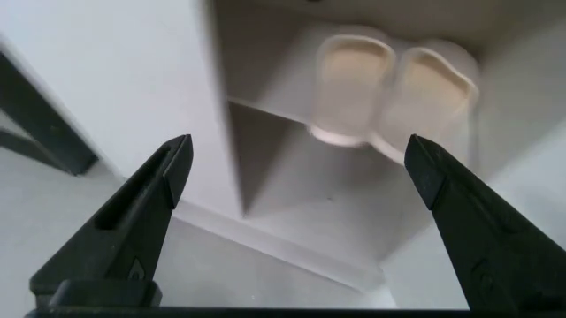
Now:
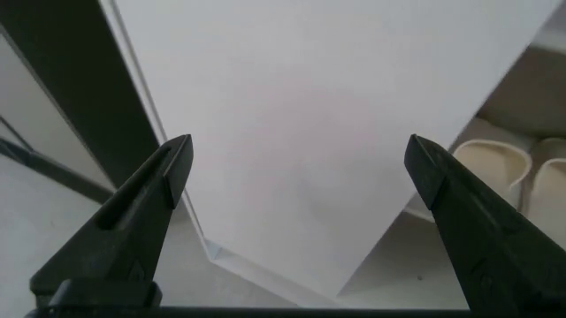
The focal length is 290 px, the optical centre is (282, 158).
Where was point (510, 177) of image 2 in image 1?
[365, 81]
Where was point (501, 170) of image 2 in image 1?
[362, 77]
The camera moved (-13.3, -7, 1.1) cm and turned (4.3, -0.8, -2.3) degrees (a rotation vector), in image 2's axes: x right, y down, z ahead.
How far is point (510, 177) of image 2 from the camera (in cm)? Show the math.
Match in image 1: (365, 81)
Lens distortion: small
With the camera's turn undone = (365, 81) rotated by (-4.3, 0.8, 2.3) degrees = (371, 107)
Parallax in x = 371 - 510 = -139 px
Pixels from centre = 371 - 282 = 89 px
Depth = (focal length * move right - pixels from centre * move ahead) / parallax = (290 * (-13.3) - 89 * 1.1) / (-139) = (-3857 - 97.9) / (-139) = -3954.9 / (-139) = 28.5 cm
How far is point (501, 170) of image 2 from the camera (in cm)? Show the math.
Match in image 1: (362, 77)
Lens distortion: small
With the camera's turn undone = (362, 77) rotated by (-4.3, 0.8, 2.3) degrees = (368, 103)
Parallax in x = 368 - 501 = -133 px
Pixels from centre = 368 - 282 = 86 px
Depth = (focal length * move right - pixels from centre * move ahead) / parallax = (290 * (-13.3) - 86 * 1.1) / (-133) = (-3857 - 94.6) / (-133) = -3951.6 / (-133) = 29.7 cm
